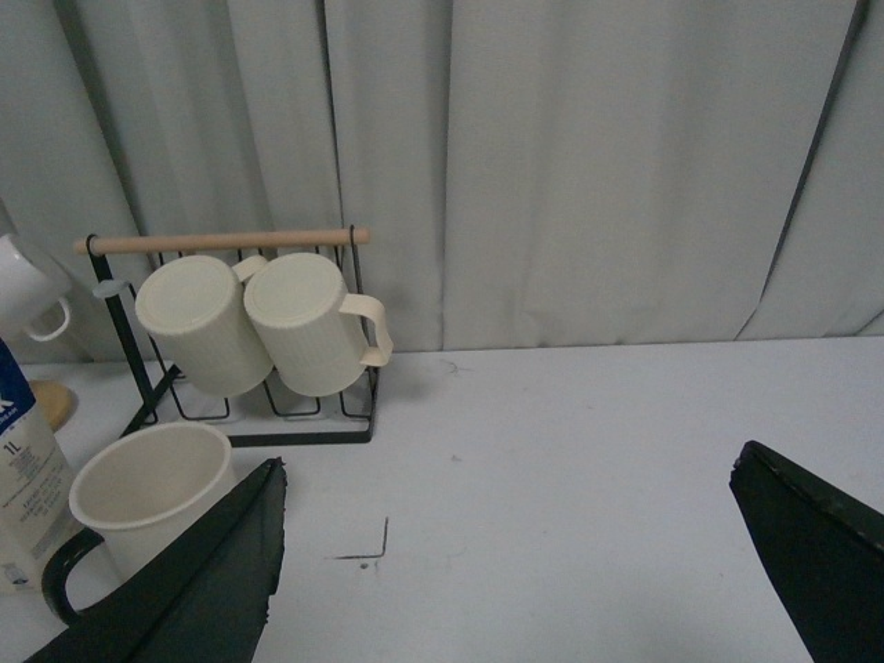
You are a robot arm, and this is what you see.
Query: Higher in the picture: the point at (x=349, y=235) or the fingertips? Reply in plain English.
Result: The point at (x=349, y=235) is higher in the picture.
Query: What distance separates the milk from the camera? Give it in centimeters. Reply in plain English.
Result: Approximately 34.8 centimeters.
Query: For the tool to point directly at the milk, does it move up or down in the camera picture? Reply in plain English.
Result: Down, in its own frame.
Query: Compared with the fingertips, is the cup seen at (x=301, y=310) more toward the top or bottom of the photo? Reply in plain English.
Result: The cup seen at (x=301, y=310) is nearer the top of the photo than the fingertips.
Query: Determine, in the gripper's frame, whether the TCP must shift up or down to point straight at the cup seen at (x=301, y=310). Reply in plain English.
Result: Move the gripper down.
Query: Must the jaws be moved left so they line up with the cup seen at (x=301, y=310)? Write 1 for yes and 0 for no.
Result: 1
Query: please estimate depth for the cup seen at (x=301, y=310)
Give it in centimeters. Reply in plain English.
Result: Depth: 39.5 centimeters.
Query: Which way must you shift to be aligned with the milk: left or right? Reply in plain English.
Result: Left, I think.
